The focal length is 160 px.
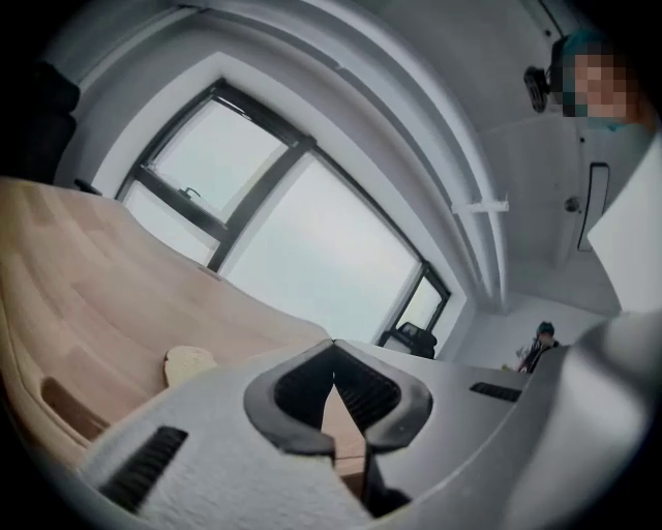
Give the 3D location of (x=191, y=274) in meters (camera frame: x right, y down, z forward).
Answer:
(-0.533, 0.043, 0.478)

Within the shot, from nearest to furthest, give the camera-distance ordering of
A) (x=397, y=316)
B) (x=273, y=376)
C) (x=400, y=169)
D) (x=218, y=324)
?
(x=273, y=376), (x=218, y=324), (x=400, y=169), (x=397, y=316)

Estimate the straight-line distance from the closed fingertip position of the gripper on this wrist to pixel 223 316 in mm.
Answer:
467

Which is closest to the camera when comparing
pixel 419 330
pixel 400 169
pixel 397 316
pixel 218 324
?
pixel 218 324

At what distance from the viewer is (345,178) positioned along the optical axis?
1141mm

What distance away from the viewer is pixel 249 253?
3.313 ft

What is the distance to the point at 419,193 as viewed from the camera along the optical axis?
3.533ft

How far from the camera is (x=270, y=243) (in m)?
1.058

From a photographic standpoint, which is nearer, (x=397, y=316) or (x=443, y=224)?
(x=443, y=224)

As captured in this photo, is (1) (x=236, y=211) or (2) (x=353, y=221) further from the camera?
(2) (x=353, y=221)

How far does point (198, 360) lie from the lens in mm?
201

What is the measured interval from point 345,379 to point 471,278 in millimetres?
2528

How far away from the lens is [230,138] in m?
0.792

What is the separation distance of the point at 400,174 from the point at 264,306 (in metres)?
1.210

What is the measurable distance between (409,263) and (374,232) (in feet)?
1.962

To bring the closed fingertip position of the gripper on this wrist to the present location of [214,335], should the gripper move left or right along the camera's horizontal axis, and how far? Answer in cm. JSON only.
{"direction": "left", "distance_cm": 29.5}

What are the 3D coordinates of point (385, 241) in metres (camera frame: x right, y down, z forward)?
(0.522, -0.213, 1.457)

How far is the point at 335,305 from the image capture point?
4.392ft

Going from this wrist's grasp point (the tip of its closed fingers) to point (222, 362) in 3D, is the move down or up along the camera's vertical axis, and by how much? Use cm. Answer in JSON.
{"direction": "down", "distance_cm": 15.5}

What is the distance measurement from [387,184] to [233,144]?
111.8 centimetres

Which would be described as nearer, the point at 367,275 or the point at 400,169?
the point at 400,169

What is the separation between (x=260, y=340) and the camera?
1.394ft

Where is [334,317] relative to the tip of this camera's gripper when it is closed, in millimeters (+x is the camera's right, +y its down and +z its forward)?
(20, 427, 1240)

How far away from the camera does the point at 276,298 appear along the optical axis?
1.127 m

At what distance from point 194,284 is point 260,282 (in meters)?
0.623

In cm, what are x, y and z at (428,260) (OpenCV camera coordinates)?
(110.2, -3.8, 160.1)

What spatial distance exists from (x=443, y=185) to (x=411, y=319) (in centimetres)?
152.1
